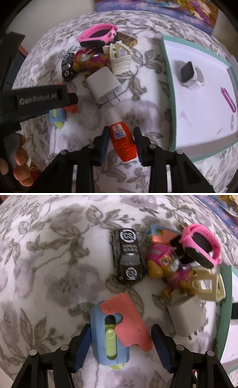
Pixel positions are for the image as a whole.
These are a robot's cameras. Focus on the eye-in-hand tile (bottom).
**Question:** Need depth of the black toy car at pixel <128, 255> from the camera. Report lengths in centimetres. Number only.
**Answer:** 11.2

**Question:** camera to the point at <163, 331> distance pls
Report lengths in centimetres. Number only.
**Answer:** 12.9

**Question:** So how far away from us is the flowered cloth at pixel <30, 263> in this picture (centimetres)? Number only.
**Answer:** 12.0

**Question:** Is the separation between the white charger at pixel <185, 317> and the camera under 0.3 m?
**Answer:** Yes

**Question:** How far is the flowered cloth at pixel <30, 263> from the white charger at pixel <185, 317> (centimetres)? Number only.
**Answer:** 21.5

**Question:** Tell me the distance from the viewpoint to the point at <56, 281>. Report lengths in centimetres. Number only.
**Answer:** 12.2

